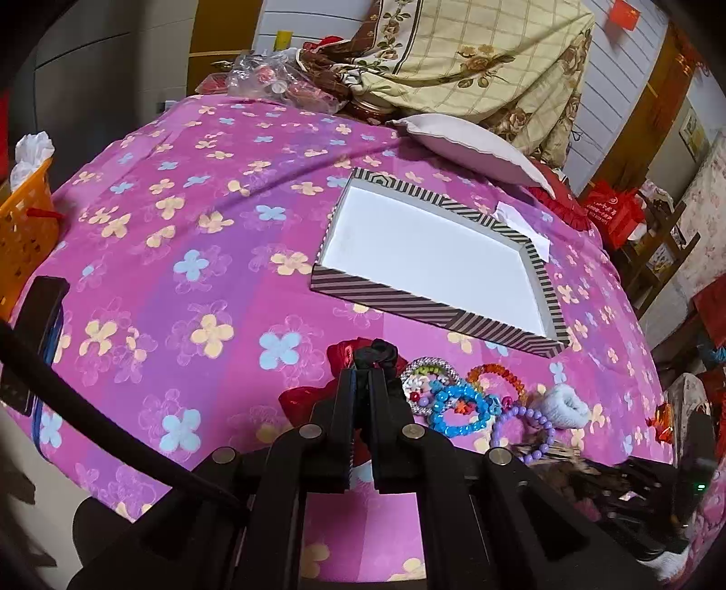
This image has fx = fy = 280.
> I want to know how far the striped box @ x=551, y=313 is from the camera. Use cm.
33.7 centimetres
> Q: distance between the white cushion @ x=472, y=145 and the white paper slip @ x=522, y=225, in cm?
20.4 centimetres
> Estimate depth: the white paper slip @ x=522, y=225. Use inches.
19.6 inches
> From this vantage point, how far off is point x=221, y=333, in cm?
22.0 centimetres
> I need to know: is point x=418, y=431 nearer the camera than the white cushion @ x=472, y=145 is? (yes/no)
Yes
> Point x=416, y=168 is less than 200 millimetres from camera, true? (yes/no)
No
